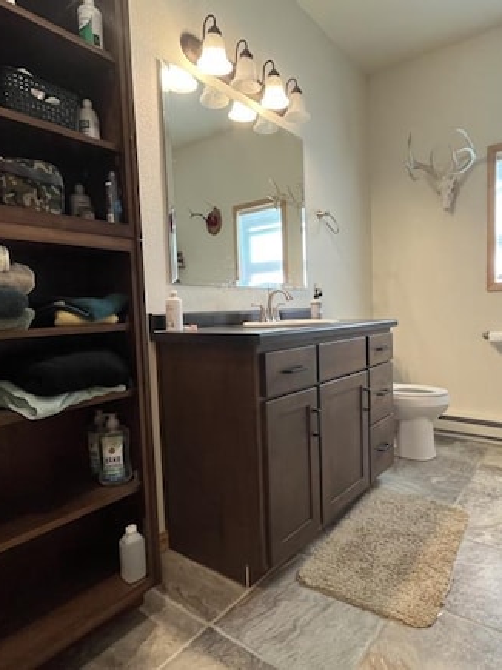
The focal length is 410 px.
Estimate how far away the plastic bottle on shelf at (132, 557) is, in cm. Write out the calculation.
Endpoints: (130, 523), (134, 584)
Real span ≈ 19.0 cm
Apparent span = √((134 − 130)² + (584 − 523)²) = 61 px
Distance = focal length × real span / apparent span = 410 × 19.0 / 61 = 127.7 cm
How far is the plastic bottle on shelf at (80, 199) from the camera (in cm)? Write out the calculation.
Endpoints: (82, 184), (82, 218)
Real span ≈ 10.4 cm
Apparent span = 218 − 184 = 34 px
Distance = focal length × real span / apparent span = 410 × 10.4 / 34 = 125.4 cm
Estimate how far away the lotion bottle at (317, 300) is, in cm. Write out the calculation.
Endpoints: (317, 285), (315, 319)
Real span ≈ 19.0 cm
Apparent span = √((317 − 315)² + (319 − 285)²) = 34 px
Distance = focal length × real span / apparent span = 410 × 19.0 / 34 = 229.1 cm
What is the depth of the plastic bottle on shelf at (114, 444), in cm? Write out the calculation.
Endpoints: (113, 413), (115, 484)
Real span ≈ 22.3 cm
Apparent span = √((115 − 113)² + (484 − 413)²) = 71 px
Distance = focal length × real span / apparent span = 410 × 22.3 / 71 = 128.8 cm
